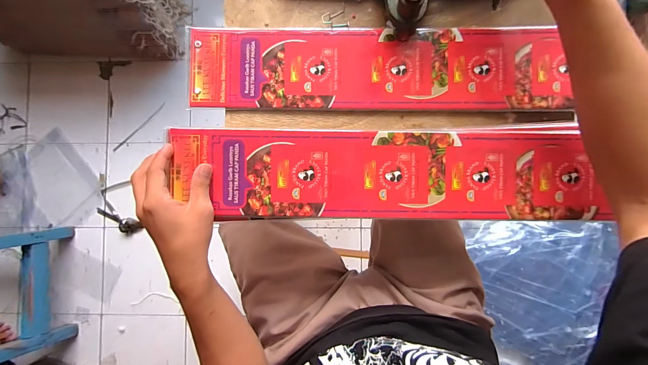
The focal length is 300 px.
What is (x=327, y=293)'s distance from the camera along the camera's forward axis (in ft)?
1.629

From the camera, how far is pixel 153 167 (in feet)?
1.145

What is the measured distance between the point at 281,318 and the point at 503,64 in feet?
1.623

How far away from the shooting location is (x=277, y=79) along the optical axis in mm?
417

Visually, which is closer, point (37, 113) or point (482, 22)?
point (482, 22)

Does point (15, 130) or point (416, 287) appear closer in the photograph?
point (416, 287)

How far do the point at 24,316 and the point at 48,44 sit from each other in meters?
1.162

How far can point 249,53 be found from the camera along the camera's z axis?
419mm

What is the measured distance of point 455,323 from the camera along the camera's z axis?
45.2cm

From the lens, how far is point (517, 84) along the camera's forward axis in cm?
41.0

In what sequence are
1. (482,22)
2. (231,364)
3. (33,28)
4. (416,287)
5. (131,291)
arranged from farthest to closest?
(33,28), (131,291), (416,287), (482,22), (231,364)

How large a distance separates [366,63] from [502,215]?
268 mm

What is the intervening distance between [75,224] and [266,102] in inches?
49.01

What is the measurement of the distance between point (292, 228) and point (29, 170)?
1.332m

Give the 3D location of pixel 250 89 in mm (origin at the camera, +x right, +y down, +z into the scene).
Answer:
(-101, -128, 417)

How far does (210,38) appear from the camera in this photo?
420 mm

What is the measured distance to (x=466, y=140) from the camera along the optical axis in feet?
1.258

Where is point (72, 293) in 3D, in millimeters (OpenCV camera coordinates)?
(-991, 436, 1195)

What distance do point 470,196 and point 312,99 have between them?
0.790ft

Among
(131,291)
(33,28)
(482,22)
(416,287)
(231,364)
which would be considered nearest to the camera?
(231,364)

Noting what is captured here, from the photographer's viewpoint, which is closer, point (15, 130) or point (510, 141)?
point (510, 141)

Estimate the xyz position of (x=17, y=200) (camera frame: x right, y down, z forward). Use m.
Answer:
(-1.261, 0.075, 1.252)

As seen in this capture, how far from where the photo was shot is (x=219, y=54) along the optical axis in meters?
0.420
